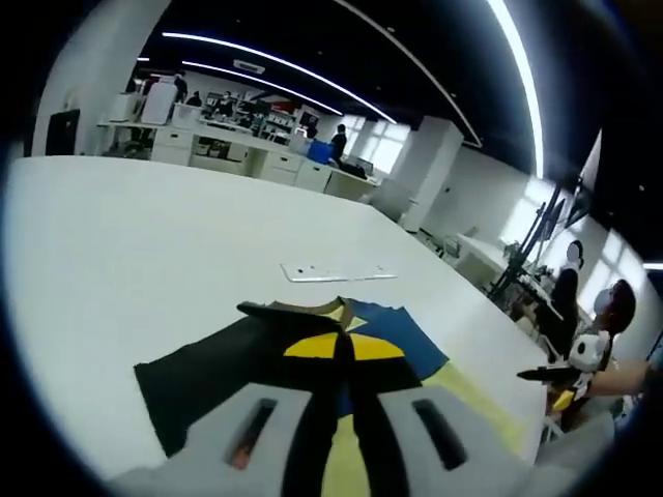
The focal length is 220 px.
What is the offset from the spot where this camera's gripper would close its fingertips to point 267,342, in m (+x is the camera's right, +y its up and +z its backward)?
(-0.084, -0.066, -0.103)

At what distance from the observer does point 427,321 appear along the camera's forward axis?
1.353 ft

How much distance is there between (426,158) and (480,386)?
4454 millimetres

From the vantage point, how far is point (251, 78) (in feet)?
14.621

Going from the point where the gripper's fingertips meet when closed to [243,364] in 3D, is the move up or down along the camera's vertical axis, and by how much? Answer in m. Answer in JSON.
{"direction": "down", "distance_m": 0.078}

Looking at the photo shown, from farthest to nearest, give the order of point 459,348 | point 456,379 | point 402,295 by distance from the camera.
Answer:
point 402,295 → point 459,348 → point 456,379

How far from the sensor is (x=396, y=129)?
5557mm

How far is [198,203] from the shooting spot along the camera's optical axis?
44.6cm

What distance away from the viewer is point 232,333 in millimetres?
215

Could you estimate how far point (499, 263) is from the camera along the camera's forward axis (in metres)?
1.824

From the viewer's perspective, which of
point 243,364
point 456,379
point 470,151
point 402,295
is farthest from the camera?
point 470,151

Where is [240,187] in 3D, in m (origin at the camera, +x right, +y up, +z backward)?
(-0.331, 0.182, -0.651)

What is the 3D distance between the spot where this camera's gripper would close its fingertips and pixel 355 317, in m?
0.223

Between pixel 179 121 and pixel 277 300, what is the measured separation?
202.9 centimetres

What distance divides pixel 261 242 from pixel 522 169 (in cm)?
527.2

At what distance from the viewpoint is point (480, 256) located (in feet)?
6.203

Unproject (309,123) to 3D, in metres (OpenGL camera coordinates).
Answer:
(-0.782, 2.913, -4.725)

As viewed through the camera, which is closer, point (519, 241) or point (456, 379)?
point (456, 379)

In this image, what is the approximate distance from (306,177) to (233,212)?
1941 mm

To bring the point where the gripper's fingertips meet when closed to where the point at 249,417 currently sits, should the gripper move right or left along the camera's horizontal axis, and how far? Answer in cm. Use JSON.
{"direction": "left", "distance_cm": 2.5}

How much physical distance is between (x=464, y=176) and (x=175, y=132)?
542.7 centimetres

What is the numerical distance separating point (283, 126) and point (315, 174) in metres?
4.613

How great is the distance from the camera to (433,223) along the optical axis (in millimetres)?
5004

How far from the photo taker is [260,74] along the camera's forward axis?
441.6cm

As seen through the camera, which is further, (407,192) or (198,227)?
(407,192)

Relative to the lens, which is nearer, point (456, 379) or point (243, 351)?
point (243, 351)

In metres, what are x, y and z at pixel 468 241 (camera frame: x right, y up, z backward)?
(1.378, 0.016, -2.080)
